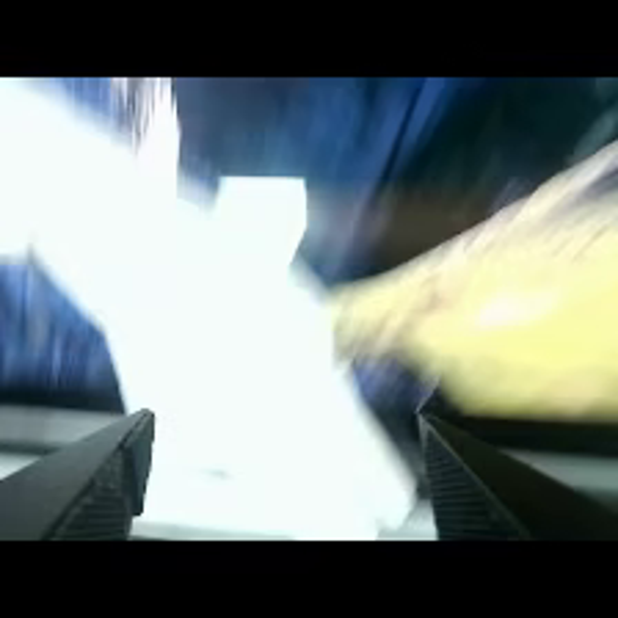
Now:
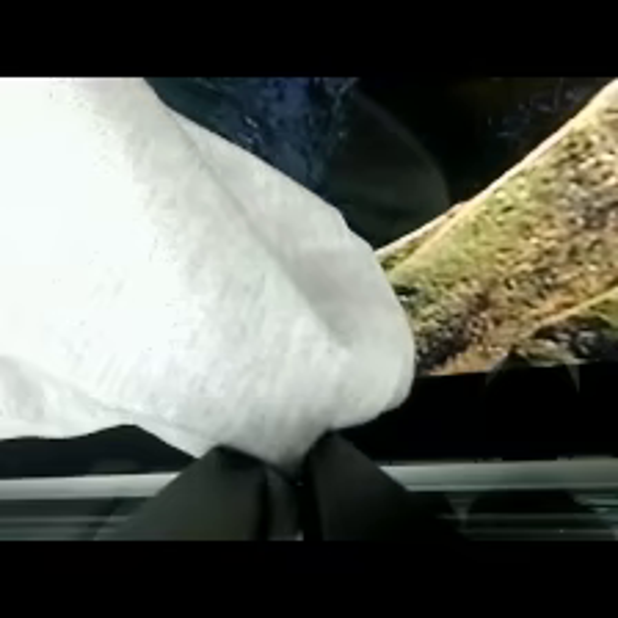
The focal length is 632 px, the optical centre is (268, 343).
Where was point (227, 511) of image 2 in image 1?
on the gripper
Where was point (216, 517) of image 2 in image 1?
on the gripper
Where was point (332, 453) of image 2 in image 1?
on the gripper
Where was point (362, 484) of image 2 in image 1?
on the gripper
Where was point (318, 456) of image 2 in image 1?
on the gripper
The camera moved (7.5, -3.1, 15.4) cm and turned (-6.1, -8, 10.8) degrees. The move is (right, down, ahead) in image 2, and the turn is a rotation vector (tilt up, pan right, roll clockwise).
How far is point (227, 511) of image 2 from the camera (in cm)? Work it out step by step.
Match in image 1: it moves with the camera, so can't triangulate
Estimated depth ≈ 10.5 cm
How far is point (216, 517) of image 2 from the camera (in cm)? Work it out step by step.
Match in image 1: it moves with the camera, so can't triangulate
Estimated depth ≈ 10.3 cm
